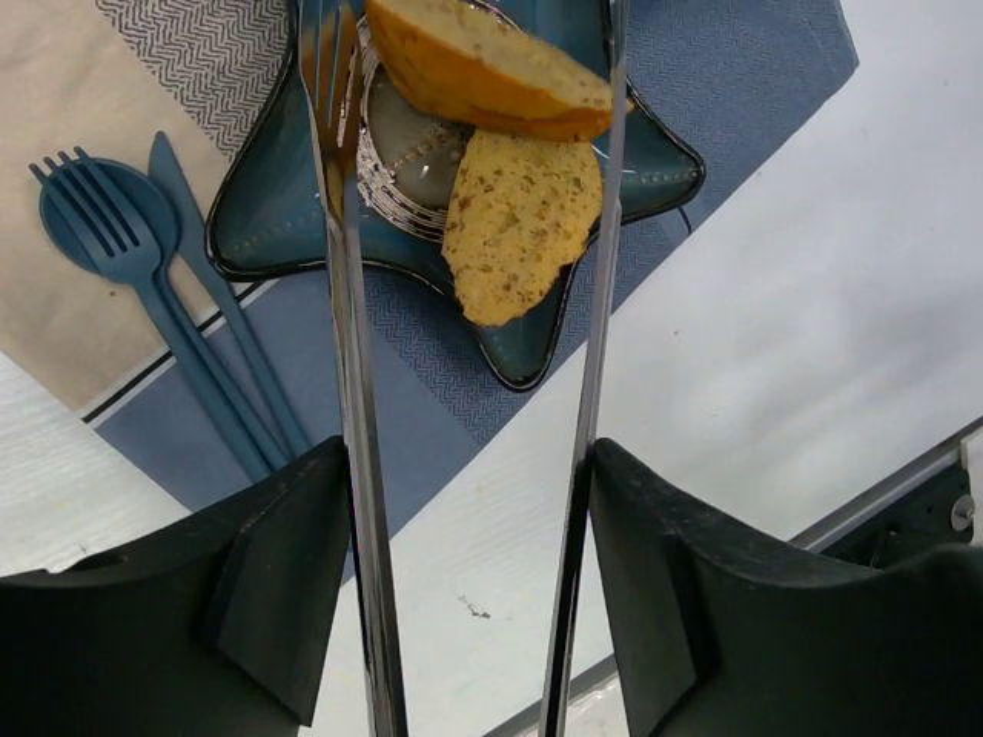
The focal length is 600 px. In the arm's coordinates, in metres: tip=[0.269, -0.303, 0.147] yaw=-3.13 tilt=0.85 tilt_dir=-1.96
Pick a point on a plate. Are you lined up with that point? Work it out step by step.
Plate: pixel (268, 231)
Where the gripper would land if it went straight down: (367, 382)
Offset right in the picture: about -0.040 m
Offset up in the picture: about 0.060 m
Picture right, in the arm's axes = (cos(yaw), sin(yaw)) = (cos(-3.13), sin(-3.13)) = (-1.000, -0.012)
Picture up, in the arm's axes = (-sin(yaw), cos(yaw)) = (0.012, -1.000)
Move = offset right * picture right + offset up * picture up = -0.040 * (-1.000, -0.012) + 0.060 * (0.012, -1.000) = (0.041, -0.060) m
New position = tip + move = (0.269, -0.303) + (0.041, -0.060) = (0.310, -0.363) m
Distance to move = sqrt(0.041^2 + (-0.060)^2) = 0.073 m
Lined up (within 0.02 m)? 0.073 >= 0.02, so no
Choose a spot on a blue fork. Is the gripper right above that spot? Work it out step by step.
Blue fork: pixel (120, 246)
Where the gripper would land if it went straight down: (367, 382)
Offset right in the picture: about -0.090 m
Offset up in the picture: about 0.056 m
Picture right, in the arm's axes = (cos(yaw), sin(yaw)) = (cos(-3.13), sin(-3.13)) = (-1.000, -0.012)
Picture up, in the arm's axes = (-sin(yaw), cos(yaw)) = (0.012, -1.000)
Move = offset right * picture right + offset up * picture up = -0.090 * (-1.000, -0.012) + 0.056 * (0.012, -1.000) = (0.091, -0.055) m
New position = tip + move = (0.269, -0.303) + (0.091, -0.055) = (0.360, -0.358) m
Distance to move = sqrt(0.091^2 + (-0.055)^2) = 0.106 m
Lined up (within 0.02 m)? 0.106 >= 0.02, so no
